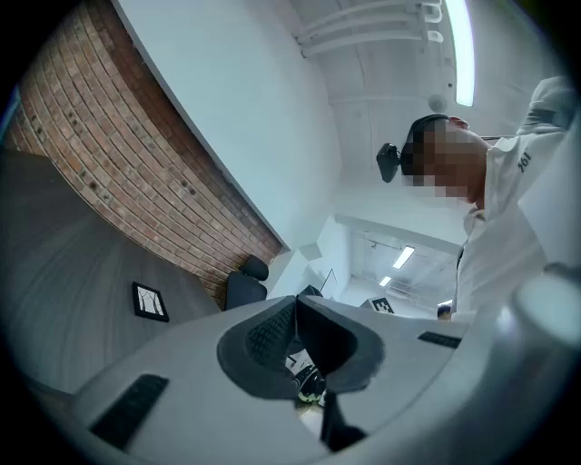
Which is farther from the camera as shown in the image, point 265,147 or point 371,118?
point 371,118

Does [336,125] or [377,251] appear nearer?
[336,125]

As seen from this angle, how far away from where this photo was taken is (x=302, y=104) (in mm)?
1073

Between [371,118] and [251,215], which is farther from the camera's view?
[371,118]

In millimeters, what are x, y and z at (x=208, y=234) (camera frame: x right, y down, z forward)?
(-591, 28, 873)

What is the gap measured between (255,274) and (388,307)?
1.149 meters

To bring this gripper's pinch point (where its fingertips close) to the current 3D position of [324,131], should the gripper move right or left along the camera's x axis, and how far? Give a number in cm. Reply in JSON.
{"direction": "right", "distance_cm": 39.1}

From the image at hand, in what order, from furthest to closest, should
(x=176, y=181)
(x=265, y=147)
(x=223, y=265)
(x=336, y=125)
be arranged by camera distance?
(x=336, y=125) > (x=223, y=265) > (x=265, y=147) > (x=176, y=181)

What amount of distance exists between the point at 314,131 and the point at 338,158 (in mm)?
771

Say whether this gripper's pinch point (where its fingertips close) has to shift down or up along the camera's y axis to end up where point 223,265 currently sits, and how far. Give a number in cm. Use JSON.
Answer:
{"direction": "down", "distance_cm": 23.2}

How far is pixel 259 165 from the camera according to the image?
915 millimetres

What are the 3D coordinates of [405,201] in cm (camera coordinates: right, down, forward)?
(141.2, -37.2, 142.1)

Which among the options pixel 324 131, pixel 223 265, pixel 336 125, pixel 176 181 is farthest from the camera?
pixel 336 125

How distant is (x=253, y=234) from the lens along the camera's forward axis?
47.73 inches

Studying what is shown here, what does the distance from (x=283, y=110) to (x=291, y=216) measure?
0.973 m

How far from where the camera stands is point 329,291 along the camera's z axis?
265.9 cm

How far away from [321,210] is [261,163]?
1.034 meters

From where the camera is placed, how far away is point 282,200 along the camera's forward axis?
3.957 feet

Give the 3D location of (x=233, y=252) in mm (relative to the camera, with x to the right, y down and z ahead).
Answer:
(-491, 177, 1084)

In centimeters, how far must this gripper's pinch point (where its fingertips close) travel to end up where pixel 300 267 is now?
165.6

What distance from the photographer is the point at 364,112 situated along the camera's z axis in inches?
52.07

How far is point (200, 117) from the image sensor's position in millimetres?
514

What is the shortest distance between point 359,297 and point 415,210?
448.7cm

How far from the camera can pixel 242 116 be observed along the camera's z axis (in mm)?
696

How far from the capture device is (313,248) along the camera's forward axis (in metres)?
1.572

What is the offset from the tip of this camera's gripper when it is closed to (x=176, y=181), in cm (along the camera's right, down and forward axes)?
(-67.5, -33.9, 51.5)

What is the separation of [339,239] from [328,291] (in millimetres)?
1159
